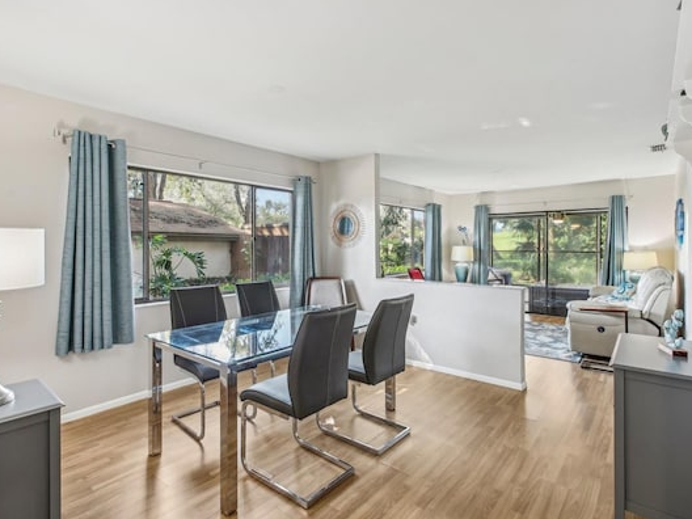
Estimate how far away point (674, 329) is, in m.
1.995
